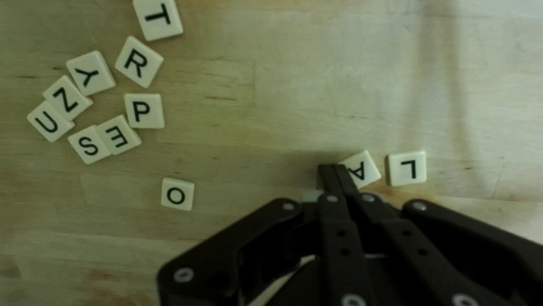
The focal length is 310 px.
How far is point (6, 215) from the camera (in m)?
0.207
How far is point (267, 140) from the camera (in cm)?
17.1
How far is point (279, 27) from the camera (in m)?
0.147
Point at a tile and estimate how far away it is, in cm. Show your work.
Location: (365, 170)
Opposite edges: (352, 155), (368, 184)
Apparent span = √((368 − 352)² + (184 − 155)²) = 33 px
Actual span ≈ 1.9 cm
Depth = focal length × actual span ÷ apparent span = 310 × 1.9 ÷ 33 = 17.8 cm
